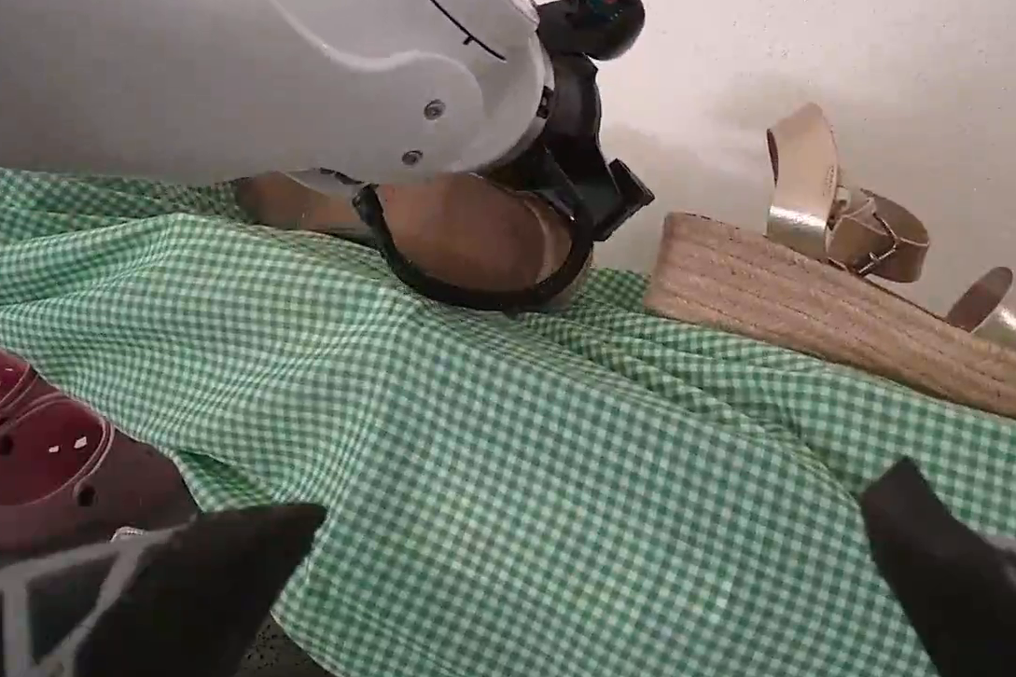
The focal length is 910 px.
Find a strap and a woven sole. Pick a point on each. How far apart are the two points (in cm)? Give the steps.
Strap: at (835, 222), depth ≈ 40.9 cm
Woven sole: at (718, 273), depth ≈ 42.8 cm
Gap in the image plane ≈ 5.5 cm
Depth gap = 42.8 - 40.9 = 1.9 cm
Distance = √(gap in the image plane² + depth gap²) = √(5.5² + 1.9²) = 5.8 cm
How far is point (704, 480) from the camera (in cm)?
32.0
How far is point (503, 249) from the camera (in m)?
0.418
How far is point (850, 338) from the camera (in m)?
0.415
